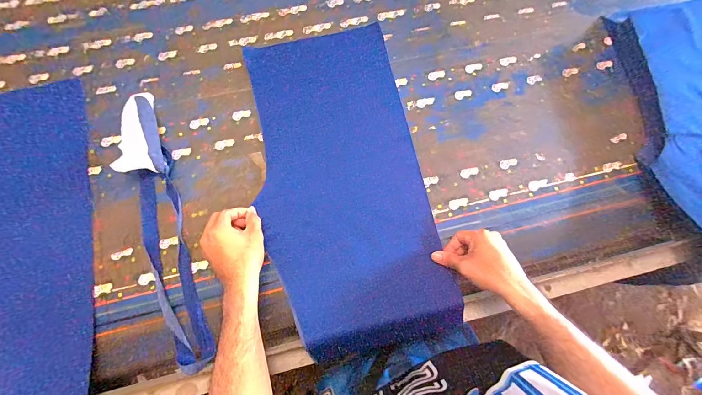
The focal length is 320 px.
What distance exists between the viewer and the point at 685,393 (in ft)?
4.864

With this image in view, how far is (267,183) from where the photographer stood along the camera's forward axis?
1.853 feet

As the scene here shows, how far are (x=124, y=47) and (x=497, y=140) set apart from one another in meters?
0.740

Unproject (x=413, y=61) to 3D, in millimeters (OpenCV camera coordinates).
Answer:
(125, -270, 635)

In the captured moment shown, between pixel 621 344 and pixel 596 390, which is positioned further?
pixel 621 344

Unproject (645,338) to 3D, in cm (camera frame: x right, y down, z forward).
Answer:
(140.8, 67.7, 152.5)

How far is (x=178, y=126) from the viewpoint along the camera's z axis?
1.898ft

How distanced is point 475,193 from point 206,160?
487mm

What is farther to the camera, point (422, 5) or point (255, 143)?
point (422, 5)

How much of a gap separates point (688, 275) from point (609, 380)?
344 millimetres

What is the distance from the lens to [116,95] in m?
0.595

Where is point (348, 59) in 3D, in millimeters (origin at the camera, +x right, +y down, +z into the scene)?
(-5, -274, 631)

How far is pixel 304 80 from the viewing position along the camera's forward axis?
2.037 feet

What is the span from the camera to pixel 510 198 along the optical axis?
57.6 cm

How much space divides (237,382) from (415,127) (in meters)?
0.486

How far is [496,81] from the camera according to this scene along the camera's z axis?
0.631m

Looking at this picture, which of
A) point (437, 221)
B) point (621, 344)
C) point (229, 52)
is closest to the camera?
point (437, 221)

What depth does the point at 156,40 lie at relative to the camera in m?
0.624

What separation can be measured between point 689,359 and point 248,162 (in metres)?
2.114

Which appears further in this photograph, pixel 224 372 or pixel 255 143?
pixel 255 143

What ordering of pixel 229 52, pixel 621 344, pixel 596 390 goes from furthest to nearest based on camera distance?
pixel 621 344 → pixel 229 52 → pixel 596 390

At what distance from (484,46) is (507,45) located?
1.98 inches

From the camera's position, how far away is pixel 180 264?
0.522 m
